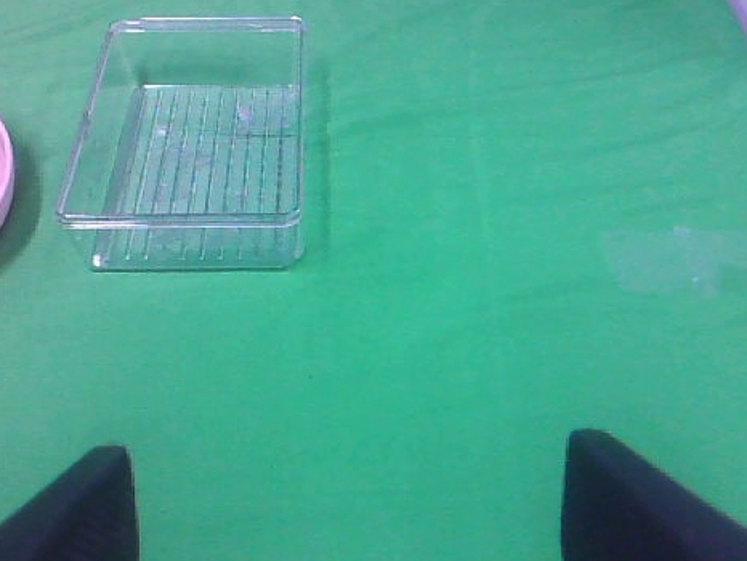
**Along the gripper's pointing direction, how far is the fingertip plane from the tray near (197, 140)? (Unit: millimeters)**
439 mm

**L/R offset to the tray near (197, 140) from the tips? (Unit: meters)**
left by 0.09 m

